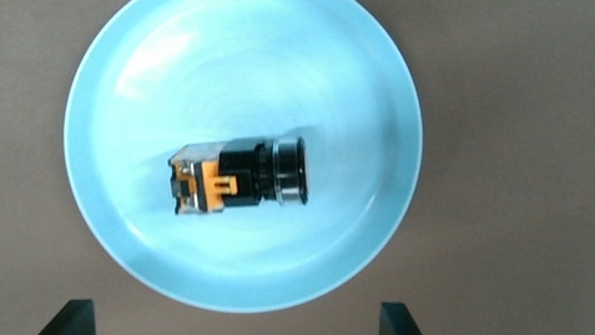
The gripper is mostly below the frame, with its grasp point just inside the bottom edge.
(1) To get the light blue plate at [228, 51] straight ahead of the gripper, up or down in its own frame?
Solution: Up
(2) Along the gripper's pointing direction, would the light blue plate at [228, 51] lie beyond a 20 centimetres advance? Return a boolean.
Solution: False
